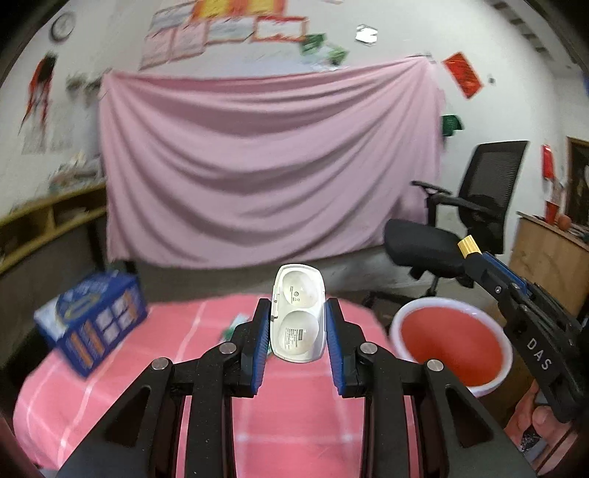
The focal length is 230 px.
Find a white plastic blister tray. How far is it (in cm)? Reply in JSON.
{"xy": [298, 313], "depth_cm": 10.0}
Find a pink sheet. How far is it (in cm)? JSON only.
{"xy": [265, 166], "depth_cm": 95.3}
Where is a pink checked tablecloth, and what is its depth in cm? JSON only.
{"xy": [287, 412], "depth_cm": 19.0}
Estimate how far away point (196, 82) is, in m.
0.761
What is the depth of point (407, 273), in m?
1.318
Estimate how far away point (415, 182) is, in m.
0.940
